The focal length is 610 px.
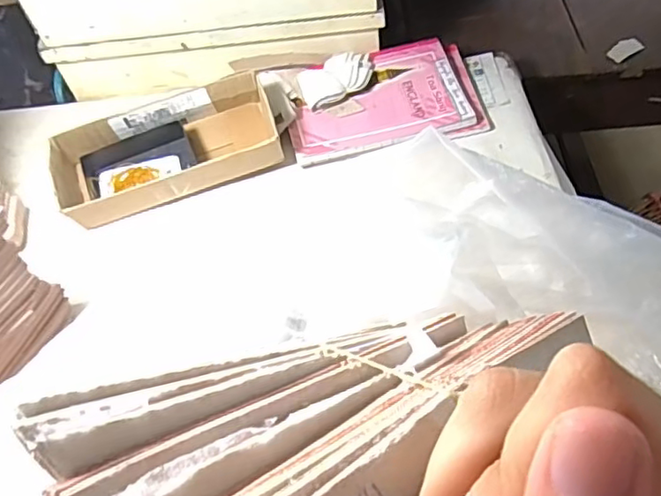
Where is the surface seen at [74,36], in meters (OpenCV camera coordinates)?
(-0.347, -0.289, 0.844)

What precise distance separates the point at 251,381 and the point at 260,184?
66.6 centimetres

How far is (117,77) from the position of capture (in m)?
0.907

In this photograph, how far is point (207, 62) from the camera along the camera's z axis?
2.922 ft

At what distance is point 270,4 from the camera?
818 mm

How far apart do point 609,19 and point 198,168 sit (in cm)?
76.5

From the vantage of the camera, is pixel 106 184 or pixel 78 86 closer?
pixel 106 184

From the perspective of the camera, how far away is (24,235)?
79.5 centimetres

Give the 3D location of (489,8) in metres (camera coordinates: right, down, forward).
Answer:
(0.292, -0.442, 1.085)

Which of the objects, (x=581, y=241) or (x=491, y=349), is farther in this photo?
(x=581, y=241)

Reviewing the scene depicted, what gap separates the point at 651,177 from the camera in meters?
1.796

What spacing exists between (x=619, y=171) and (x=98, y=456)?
1944 mm

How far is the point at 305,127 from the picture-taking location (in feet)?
2.751

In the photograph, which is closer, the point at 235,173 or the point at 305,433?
the point at 305,433

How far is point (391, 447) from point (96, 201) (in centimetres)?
68.5

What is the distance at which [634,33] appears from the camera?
99.6cm

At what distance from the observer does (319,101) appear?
0.848 m

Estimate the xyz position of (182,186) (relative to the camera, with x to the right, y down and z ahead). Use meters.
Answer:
(-0.187, -0.079, 0.788)

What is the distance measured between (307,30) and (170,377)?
744mm

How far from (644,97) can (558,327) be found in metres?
0.969

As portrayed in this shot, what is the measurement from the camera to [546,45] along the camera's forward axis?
3.315ft

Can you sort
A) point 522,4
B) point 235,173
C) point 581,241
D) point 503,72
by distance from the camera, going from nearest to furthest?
point 581,241 → point 235,173 → point 503,72 → point 522,4

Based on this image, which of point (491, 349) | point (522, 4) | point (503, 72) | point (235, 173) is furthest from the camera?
point (522, 4)
